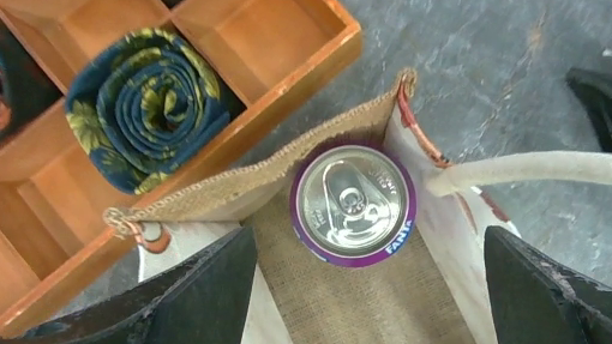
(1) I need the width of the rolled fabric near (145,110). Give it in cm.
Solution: 8.9cm
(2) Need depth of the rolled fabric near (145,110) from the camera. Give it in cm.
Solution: 30.4cm
